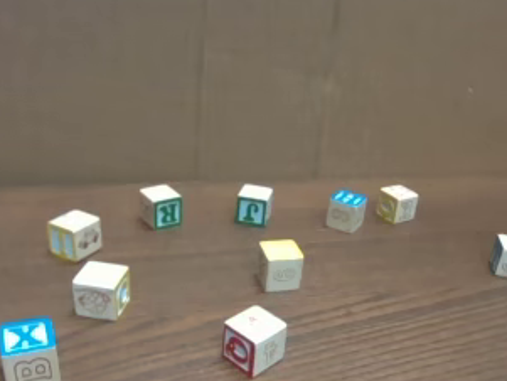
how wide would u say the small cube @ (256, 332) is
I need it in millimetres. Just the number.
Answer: 43
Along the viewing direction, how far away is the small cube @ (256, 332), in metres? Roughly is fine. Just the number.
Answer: 0.35
